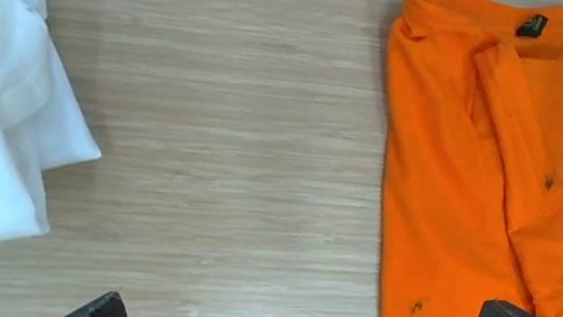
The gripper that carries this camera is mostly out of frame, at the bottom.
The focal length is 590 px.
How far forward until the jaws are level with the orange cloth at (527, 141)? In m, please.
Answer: 0.214
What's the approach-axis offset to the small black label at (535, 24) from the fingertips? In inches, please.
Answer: 10.9
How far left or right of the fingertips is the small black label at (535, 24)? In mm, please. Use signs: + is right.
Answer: +149
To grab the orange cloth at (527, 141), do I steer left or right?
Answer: right
